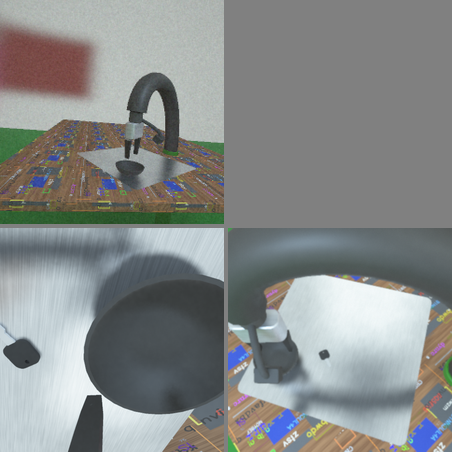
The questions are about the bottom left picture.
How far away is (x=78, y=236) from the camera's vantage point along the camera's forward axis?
0.12 m

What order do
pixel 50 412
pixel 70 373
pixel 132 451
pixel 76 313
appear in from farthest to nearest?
pixel 132 451 → pixel 50 412 → pixel 70 373 → pixel 76 313

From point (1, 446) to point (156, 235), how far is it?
0.29 m

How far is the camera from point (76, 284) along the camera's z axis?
5.50 inches

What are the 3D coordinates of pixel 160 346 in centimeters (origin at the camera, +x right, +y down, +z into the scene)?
(3.9, 0.5, 16.2)

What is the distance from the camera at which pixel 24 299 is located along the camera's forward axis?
146mm

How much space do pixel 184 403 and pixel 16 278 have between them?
0.517ft

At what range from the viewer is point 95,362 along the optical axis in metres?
0.14

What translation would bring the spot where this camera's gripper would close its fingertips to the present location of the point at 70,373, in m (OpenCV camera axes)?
(-0.066, -0.002, 0.079)

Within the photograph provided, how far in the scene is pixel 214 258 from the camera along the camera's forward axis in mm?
130

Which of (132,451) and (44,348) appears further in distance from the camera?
(132,451)

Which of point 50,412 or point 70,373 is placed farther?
point 50,412

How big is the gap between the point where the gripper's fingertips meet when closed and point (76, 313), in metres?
0.09

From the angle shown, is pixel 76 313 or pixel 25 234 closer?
pixel 25 234

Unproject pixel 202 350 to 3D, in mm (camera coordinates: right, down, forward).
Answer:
(72, 8, 159)

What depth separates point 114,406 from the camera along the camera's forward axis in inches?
8.17

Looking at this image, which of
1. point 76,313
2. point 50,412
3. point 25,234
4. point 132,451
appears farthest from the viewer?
point 132,451

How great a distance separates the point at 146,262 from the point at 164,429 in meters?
0.19

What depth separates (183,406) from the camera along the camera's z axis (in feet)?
0.52

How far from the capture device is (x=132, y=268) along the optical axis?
134 mm

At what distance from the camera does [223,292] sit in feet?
0.37

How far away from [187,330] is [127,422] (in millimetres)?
127

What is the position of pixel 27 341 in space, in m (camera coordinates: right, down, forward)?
(-0.070, 0.001, 0.164)

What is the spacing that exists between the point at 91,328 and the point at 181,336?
0.251ft

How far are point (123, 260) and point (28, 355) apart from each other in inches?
4.30

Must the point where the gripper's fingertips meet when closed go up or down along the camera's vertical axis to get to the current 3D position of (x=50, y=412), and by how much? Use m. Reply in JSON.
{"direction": "down", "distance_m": 0.045}
